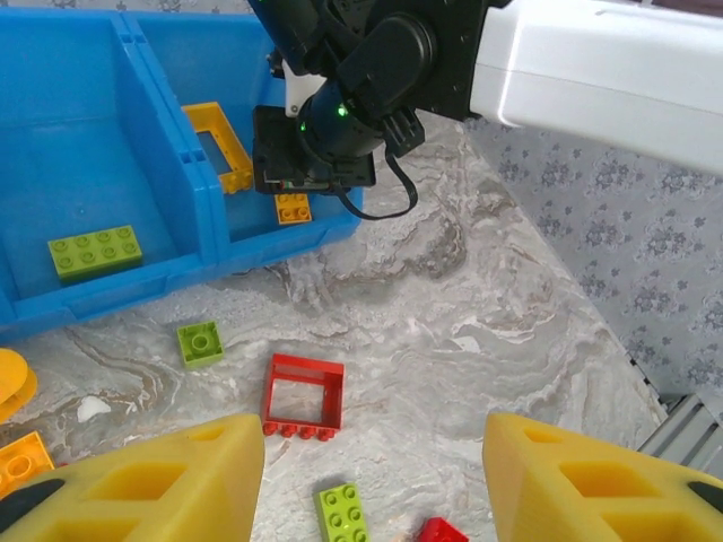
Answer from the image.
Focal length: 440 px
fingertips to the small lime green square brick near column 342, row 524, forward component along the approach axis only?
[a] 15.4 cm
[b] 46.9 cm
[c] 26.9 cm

a

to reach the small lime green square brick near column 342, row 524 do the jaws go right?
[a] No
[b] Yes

a

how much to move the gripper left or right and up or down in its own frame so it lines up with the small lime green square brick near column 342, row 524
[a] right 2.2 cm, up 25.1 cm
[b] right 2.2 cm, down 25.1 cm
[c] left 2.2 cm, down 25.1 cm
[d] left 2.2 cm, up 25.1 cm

c

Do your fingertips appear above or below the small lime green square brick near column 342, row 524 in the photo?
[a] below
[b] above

b

